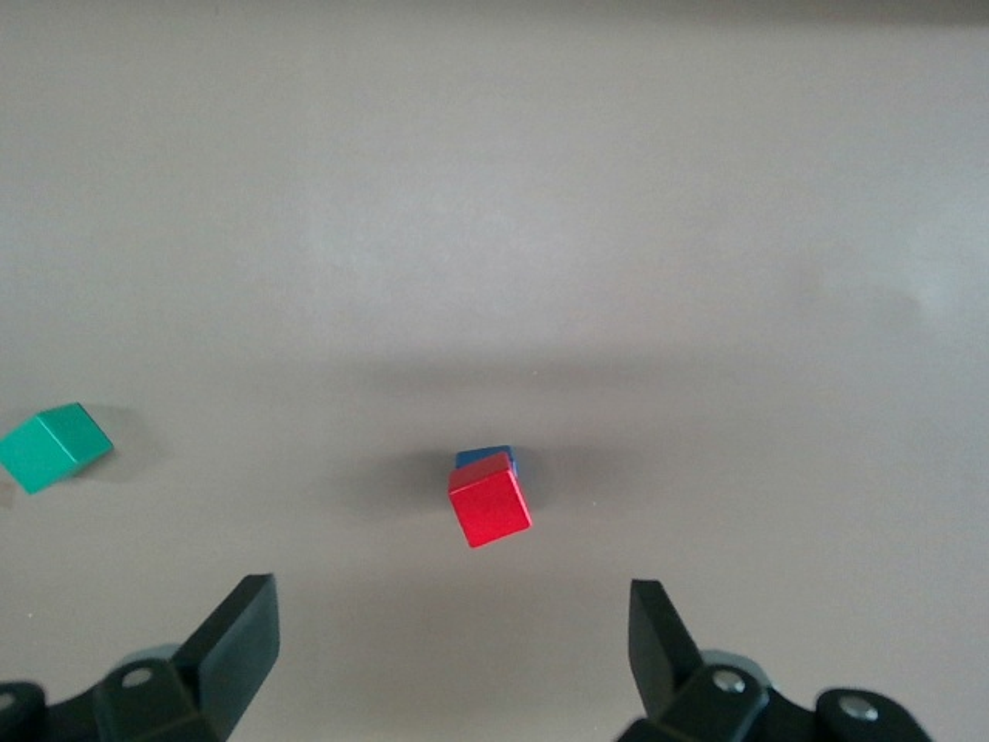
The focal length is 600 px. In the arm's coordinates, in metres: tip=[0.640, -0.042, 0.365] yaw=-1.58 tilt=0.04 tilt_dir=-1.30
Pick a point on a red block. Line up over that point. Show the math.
Red block: at (486, 493)
Going straight down, the gripper lands at: (464, 398)
Offset right in the picture ≈ 0.016 m
Offset up in the picture ≈ -0.058 m
Picture right, in the arm's axes = (cos(yaw), sin(yaw)) = (cos(-1.58), sin(-1.58)) = (-0.009, -1.000)
Picture up, in the arm's axes = (-sin(yaw), cos(yaw)) = (1.000, -0.009)
Move = offset right × picture right + offset up × picture up = 0.016 × (-0.009, -1.000) + (-0.058) × (1.000, -0.009) = (-0.058, -0.015) m
Target = tip + move = (0.640, -0.042) + (-0.058, -0.015) = (0.582, -0.057) m
Distance to move = √((-0.058)² + (-0.015)²) = 0.060 m
Lined up before the move (within 0.02 m)? 0.060 ≥ 0.02, so no
